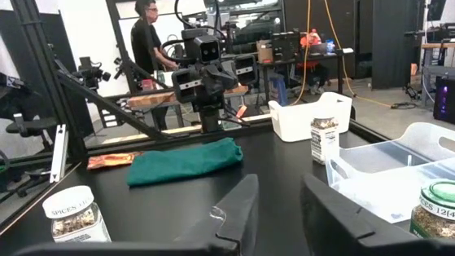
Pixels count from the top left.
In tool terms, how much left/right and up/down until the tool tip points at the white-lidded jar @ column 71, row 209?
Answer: 21.0 centimeters left / 10.7 centimeters down
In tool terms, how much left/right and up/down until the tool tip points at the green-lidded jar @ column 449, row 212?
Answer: 13.9 centimeters right / 6.8 centimeters down
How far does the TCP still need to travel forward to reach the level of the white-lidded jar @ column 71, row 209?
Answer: about 14.0 centimeters
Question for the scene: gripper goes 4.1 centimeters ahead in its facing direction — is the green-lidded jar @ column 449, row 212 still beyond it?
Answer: yes
